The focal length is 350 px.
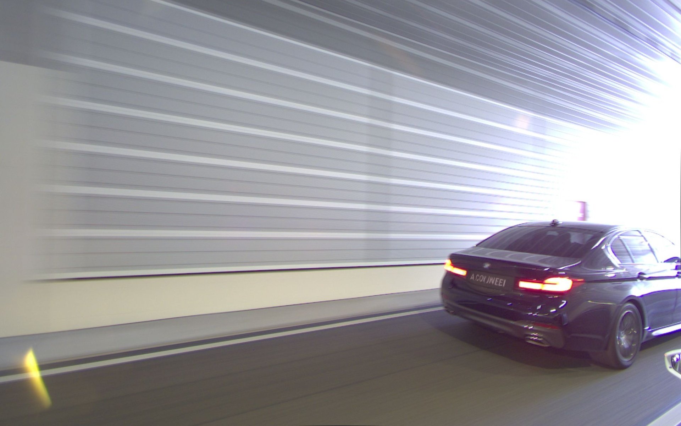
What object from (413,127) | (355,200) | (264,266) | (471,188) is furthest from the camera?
(471,188)

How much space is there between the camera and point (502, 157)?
8.32 metres

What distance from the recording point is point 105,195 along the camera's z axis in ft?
14.5

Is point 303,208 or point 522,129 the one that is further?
point 522,129

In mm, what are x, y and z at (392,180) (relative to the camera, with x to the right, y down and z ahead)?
(947, -651, 6692)

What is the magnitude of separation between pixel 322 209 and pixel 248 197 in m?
1.26

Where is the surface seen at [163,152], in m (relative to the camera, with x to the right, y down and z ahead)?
(-2.44, -0.82, 4.73)

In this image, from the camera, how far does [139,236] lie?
15.1 feet

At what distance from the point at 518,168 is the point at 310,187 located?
5.70 metres

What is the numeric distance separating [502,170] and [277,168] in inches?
220

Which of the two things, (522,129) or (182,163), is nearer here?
(182,163)

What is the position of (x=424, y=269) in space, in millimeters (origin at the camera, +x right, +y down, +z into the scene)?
(890, 566, 3811)

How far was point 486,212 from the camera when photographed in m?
8.07

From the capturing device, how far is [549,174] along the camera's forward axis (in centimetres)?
935

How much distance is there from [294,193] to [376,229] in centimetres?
174

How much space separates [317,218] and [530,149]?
624cm

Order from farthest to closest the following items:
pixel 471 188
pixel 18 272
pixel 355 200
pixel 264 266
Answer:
pixel 471 188, pixel 355 200, pixel 264 266, pixel 18 272

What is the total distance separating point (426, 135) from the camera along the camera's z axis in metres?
7.06

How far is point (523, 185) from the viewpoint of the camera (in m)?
8.77

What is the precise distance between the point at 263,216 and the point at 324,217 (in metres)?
1.07

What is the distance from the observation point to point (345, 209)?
20.2 feet

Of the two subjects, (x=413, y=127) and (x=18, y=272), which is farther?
(x=413, y=127)

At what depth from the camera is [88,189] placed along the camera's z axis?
431cm
